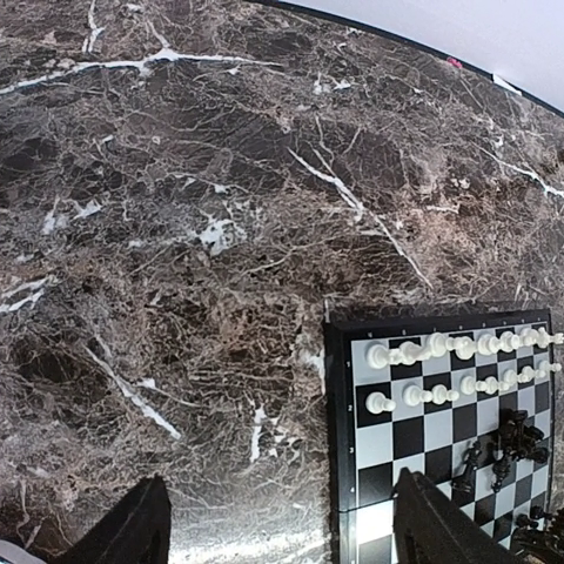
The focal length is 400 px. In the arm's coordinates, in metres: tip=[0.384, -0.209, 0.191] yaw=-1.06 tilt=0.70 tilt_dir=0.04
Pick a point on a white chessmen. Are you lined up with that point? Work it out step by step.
White chessmen: at (378, 404)
Going straight down, the gripper lands at: (187, 414)
Error right in the image ~ 0.133 m
Error up in the image ~ 0.001 m
Image right, in the arm's axes = (cos(yaw), sin(yaw)) = (cos(-1.06), sin(-1.06)) = (0.489, -0.872)
Image up, in the arm's axes = (-sin(yaw), cos(yaw)) = (0.872, 0.489)
Move = error right * image right + error up * image up = 0.133 * (0.489, -0.872) + 0.001 * (0.872, 0.489) = (0.066, -0.115) m
New position = tip + move = (0.384, -0.209) + (0.066, -0.115) = (0.450, -0.324) m
Length of the move = sqrt(0.066**2 + (-0.115)**2) = 0.133 m
Lined up (within 0.02 m)? 0.133 >= 0.02, so no
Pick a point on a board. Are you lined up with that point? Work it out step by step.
Board: at (425, 437)
Going straight down, the gripper lands at: (187, 414)
Error right in the image ~ 0.184 m
Error up in the image ~ -0.032 m
Image right, in the arm's axes = (cos(yaw), sin(yaw)) = (cos(-1.06), sin(-1.06)) = (0.489, -0.872)
Image up, in the arm's axes = (-sin(yaw), cos(yaw)) = (0.872, 0.489)
Move = error right * image right + error up * image up = 0.184 * (0.489, -0.872) + (-0.032) * (0.872, 0.489) = (0.062, -0.176) m
New position = tip + move = (0.384, -0.209) + (0.062, -0.176) = (0.446, -0.385) m
Length of the move = sqrt(0.062**2 + (-0.176)**2) = 0.187 m
Lined up (within 0.02 m)? 0.187 >= 0.02, so no
